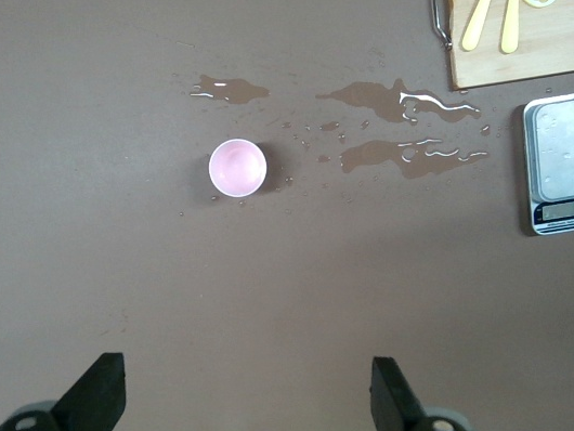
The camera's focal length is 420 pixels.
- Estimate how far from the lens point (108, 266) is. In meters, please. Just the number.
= 0.649
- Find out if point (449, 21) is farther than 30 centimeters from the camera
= Yes
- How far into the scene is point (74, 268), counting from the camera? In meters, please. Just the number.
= 0.647
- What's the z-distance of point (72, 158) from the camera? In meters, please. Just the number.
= 0.626
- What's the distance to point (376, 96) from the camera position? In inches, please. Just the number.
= 24.9
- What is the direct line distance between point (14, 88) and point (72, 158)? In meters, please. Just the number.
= 0.130
